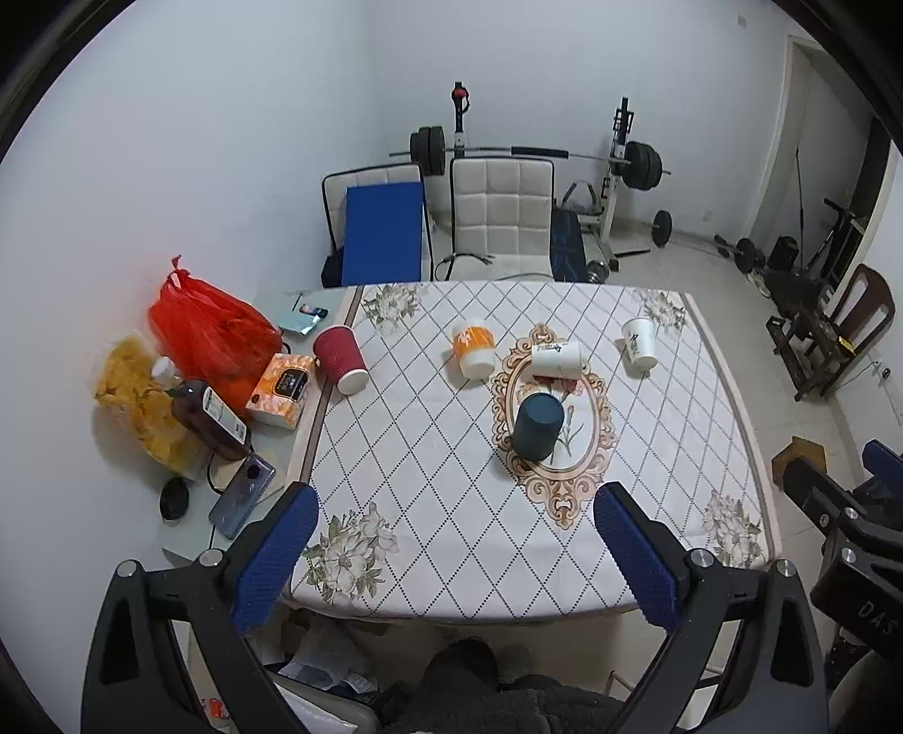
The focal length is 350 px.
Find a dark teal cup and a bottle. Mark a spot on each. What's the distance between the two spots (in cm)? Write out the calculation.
Dark teal cup: pixel (538, 425), depth: about 46.0 cm
Bottle: pixel (206, 418), depth: about 45.2 cm
Offset in the image plane: about 50.7 cm
Depth offset = 46.0 - 45.2 = 0.8 cm
Total distance = sqrt(offset in the image plane^2 + depth offset^2) = sqrt(50.7^2 + 0.8^2) = 50.7 cm
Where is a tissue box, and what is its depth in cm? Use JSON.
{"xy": [281, 390], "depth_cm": 57.9}
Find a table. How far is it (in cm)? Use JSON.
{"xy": [728, 407], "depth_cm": 55.8}
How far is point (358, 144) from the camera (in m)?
1.395
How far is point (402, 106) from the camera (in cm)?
165.0
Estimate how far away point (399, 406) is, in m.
0.610
